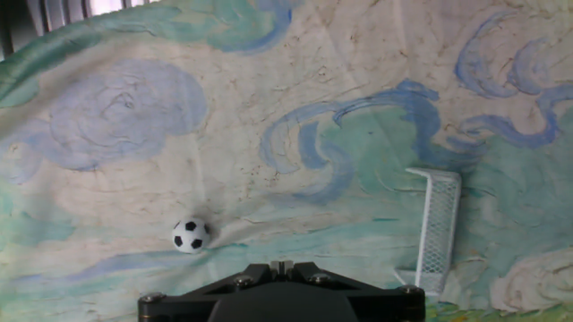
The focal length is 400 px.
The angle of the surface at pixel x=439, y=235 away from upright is 52°.
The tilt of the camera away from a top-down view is 5°.
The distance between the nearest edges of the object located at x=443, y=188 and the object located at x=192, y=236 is 18.7 centimetres.
